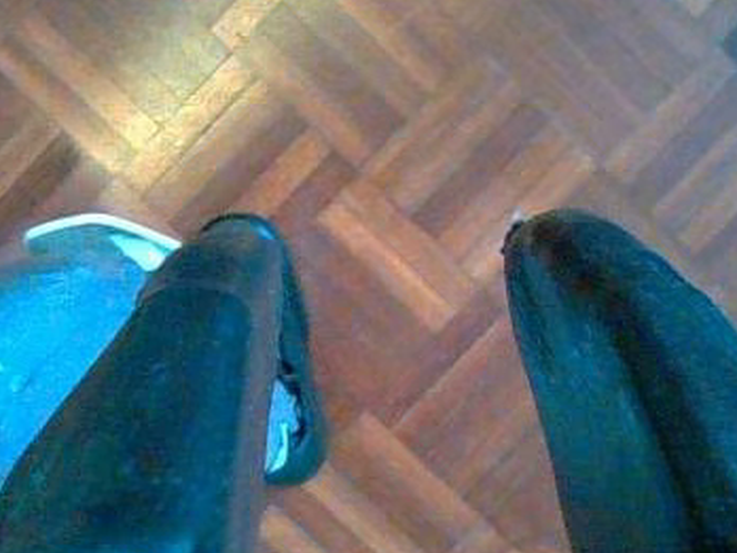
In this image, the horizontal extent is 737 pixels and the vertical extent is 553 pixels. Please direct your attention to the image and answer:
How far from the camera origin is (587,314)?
0.077 meters

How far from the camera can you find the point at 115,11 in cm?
61.1

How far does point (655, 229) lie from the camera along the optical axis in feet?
2.099

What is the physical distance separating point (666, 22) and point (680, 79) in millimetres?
44

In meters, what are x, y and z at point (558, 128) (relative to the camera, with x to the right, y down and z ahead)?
(0.141, -0.110, 0.624)

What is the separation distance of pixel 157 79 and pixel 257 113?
7.7 cm

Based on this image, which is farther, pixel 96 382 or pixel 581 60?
pixel 581 60

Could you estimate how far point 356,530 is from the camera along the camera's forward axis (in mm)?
671

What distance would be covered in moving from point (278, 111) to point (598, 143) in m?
0.240

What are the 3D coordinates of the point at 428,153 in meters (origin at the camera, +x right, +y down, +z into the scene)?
(0.044, -0.091, 0.623)

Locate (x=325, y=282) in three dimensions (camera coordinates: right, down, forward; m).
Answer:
(-0.033, 0.005, 0.640)

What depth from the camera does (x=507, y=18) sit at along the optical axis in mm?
610

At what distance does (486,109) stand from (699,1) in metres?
0.178

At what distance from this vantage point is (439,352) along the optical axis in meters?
0.643

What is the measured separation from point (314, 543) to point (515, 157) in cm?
33.4

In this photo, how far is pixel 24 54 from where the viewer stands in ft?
2.029

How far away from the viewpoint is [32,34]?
0.616 m

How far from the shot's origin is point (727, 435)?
5.9 centimetres

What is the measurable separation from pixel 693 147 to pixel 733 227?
70 millimetres
